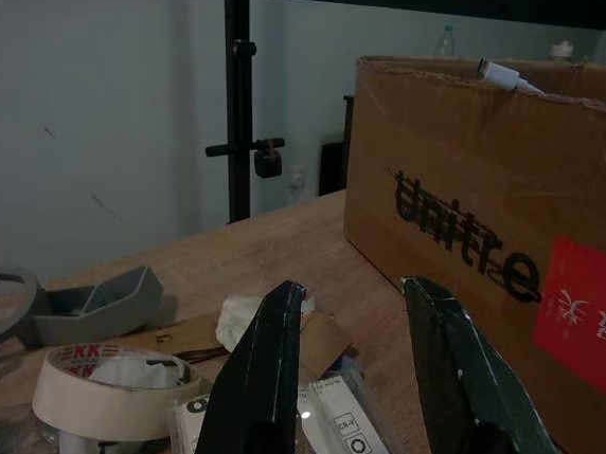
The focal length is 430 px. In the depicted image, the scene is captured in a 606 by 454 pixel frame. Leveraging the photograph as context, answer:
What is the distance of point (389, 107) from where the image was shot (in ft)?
1.122

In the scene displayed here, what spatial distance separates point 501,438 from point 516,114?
8.21 inches

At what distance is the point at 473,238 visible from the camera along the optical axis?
27.4 centimetres

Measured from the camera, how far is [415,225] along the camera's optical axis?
0.332m

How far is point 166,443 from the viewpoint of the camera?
0.207 metres

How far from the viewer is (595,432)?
0.701ft

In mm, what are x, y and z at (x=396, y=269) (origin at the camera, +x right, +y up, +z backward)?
(80, -36, -364)

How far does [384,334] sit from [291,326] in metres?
0.251

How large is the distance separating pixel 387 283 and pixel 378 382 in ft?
0.384

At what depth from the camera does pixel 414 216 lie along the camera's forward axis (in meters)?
0.331

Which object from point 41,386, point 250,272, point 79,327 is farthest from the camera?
point 250,272

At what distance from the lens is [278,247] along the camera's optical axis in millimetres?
425

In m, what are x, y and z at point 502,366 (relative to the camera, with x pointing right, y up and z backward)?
(0.034, -0.024, -0.073)

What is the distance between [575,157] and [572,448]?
15.5 centimetres

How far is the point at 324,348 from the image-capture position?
28.3 centimetres

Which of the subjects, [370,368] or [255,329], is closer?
[255,329]

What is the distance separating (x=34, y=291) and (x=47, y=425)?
113 millimetres

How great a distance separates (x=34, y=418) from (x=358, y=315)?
217mm

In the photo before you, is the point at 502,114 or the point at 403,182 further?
the point at 403,182

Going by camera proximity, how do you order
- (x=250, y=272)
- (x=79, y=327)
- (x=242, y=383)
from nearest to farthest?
(x=242, y=383) → (x=79, y=327) → (x=250, y=272)

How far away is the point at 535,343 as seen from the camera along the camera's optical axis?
0.785 ft

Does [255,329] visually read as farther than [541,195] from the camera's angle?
No

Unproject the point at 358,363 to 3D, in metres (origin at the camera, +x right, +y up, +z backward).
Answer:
(0.038, -0.092, -0.290)
